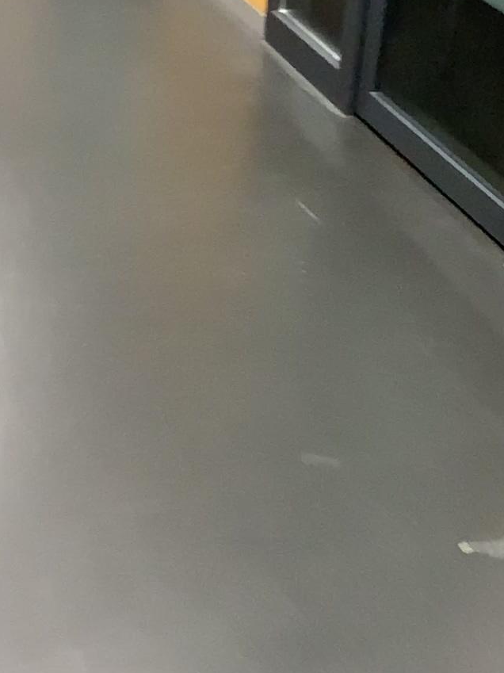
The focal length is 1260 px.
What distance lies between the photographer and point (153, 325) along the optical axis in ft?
8.52

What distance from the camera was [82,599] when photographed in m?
1.94

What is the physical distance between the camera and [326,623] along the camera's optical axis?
193cm

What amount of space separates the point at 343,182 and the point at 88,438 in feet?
4.14

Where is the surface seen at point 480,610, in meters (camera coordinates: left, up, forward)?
(-0.36, -0.43, 1.98)

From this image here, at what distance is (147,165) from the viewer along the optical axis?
3.23 meters

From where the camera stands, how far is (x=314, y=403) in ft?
7.93

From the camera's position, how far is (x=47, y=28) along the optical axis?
13.1 feet

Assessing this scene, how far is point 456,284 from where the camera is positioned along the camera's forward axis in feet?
9.33

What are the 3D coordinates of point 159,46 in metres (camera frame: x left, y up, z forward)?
(0.29, 0.92, 3.98)

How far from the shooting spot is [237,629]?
1.91 metres

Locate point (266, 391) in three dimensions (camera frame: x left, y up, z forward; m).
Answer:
(-0.03, -0.10, 2.44)

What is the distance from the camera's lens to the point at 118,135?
337 cm
